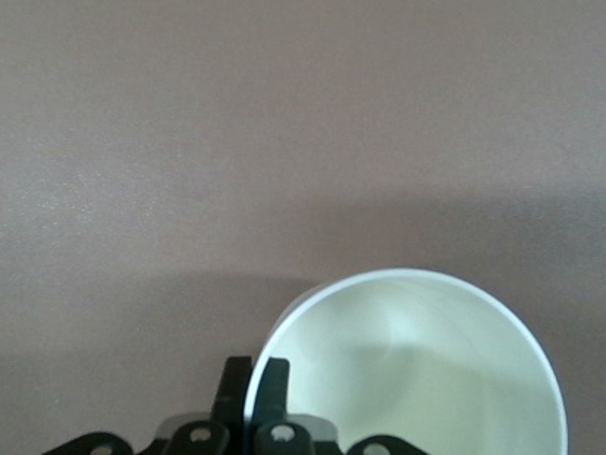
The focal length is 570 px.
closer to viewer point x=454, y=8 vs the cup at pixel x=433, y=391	cup at pixel x=433, y=391
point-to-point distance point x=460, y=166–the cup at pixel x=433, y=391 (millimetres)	93
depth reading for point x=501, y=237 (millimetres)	237
